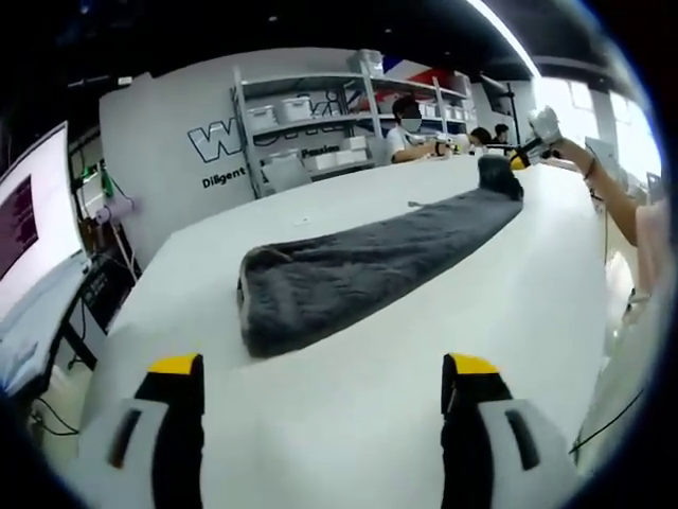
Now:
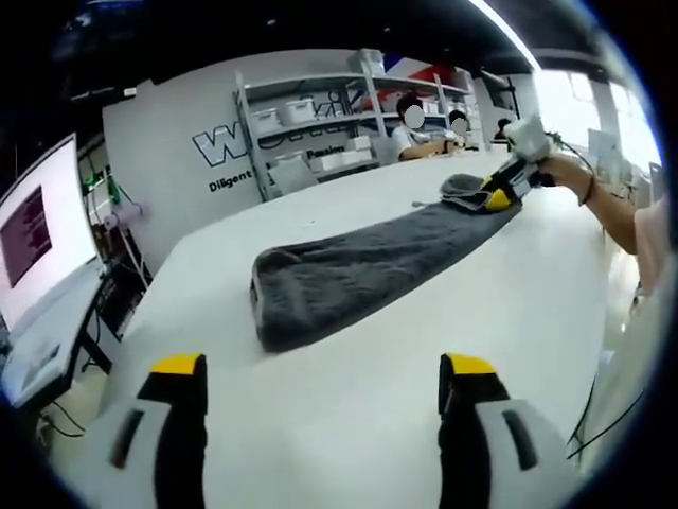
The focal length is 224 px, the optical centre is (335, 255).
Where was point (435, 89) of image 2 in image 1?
[433, 92]
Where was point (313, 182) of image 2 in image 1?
[306, 181]
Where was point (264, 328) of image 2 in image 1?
[250, 331]
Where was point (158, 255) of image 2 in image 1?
[149, 250]
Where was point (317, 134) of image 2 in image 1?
[312, 132]
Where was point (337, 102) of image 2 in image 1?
[334, 101]
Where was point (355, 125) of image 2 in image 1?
[351, 125]
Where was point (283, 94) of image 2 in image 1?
[280, 92]
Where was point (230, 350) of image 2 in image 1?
[215, 353]
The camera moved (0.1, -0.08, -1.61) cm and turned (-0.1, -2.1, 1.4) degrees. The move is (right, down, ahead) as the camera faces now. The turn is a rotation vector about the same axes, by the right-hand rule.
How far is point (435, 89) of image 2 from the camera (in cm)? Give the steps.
Same point in image 1: (433, 92)
Lens distortion: too large to triangulate
Estimated depth ≈ 275.6 cm
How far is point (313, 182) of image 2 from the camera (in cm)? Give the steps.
Same point in image 1: (306, 181)
Lens distortion: small
Without the rotation = (306, 181) rotated by (0.1, 2.1, -1.4) degrees = (313, 182)
Shift in x = 313 − 313 = 0 px, too small to triangulate
Estimated depth ≈ 174.7 cm
